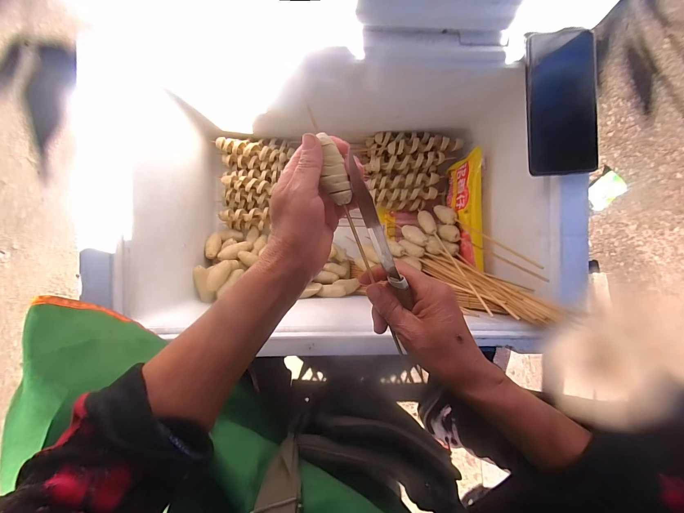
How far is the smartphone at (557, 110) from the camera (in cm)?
36.3
